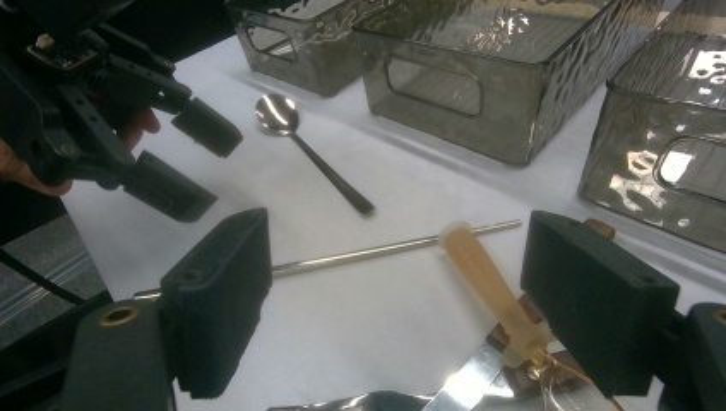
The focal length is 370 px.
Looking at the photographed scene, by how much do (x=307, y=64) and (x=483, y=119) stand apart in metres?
0.189

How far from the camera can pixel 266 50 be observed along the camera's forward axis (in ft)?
1.306

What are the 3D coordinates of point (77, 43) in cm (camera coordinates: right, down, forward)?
(-14.6, -8.3, 19.0)

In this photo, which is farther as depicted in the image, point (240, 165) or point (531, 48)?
point (531, 48)

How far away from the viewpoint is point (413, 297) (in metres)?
0.203

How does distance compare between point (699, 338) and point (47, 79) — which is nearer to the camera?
point (699, 338)

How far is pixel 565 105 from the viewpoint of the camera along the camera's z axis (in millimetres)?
259

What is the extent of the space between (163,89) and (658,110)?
264mm

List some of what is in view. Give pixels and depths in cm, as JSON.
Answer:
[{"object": "rod", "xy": [386, 249], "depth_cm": 22.8}, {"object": "pale wooden-handled utensil", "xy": [485, 274], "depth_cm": 18.5}]

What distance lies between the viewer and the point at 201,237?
0.264 meters

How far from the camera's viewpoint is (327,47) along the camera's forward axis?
0.342m

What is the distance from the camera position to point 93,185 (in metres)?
0.333

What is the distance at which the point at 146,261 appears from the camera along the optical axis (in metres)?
0.257

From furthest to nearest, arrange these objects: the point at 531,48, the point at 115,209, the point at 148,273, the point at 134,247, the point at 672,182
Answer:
the point at 531,48, the point at 115,209, the point at 134,247, the point at 148,273, the point at 672,182

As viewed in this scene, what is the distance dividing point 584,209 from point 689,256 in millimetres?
53

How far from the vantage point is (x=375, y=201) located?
26.0 cm

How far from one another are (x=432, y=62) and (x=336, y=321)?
0.176 meters

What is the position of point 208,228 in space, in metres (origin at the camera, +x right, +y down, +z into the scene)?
(-0.112, 0.017, 0.270)
